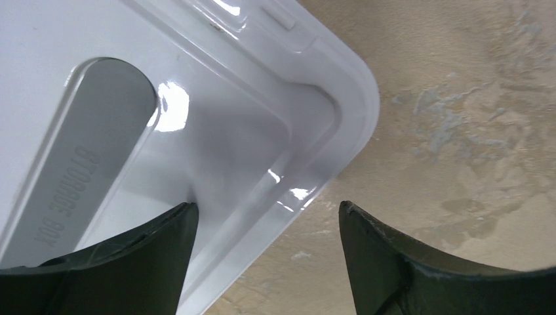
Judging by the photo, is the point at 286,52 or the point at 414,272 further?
the point at 286,52

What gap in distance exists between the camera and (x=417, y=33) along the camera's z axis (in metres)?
0.13

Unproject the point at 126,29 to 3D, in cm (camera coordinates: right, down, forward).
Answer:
(-6.2, -5.2, 11.1)

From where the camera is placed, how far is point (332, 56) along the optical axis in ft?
0.40

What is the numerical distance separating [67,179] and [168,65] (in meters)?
0.08

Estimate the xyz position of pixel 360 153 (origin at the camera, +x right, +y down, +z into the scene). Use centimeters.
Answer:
(4.3, -0.3, 15.6)

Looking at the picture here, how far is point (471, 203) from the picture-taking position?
17.5 cm

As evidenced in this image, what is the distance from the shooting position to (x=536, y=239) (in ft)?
0.63

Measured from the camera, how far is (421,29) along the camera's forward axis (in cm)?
12.8

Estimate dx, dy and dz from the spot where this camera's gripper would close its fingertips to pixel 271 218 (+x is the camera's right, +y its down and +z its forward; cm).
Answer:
(0.2, 0.8, 1.1)

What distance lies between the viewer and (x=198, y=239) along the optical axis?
16.4 cm

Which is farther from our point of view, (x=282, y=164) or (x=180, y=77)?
(x=282, y=164)

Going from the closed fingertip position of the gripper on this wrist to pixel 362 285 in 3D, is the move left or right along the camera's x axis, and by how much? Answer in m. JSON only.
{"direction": "right", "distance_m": 0.038}

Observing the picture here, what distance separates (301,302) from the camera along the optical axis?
0.21m

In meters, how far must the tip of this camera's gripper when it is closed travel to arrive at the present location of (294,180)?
0.02

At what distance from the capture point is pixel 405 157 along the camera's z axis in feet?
0.52

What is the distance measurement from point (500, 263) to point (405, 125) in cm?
14.0

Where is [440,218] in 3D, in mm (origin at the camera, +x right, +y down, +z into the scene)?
(102, 38, 180)

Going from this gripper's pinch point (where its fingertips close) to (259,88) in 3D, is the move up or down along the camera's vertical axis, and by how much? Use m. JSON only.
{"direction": "up", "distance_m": 0.057}

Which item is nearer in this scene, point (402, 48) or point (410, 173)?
point (402, 48)

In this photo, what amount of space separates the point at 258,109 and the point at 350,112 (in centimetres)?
4.3

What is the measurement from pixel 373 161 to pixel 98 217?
6.11 inches

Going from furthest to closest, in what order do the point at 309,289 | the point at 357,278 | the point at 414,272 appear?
the point at 309,289, the point at 357,278, the point at 414,272

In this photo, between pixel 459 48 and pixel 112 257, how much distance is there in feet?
0.53

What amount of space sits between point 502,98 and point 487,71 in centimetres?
1.9

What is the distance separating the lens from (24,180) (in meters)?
0.14

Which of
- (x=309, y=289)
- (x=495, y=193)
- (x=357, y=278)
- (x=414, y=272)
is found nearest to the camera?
(x=414, y=272)
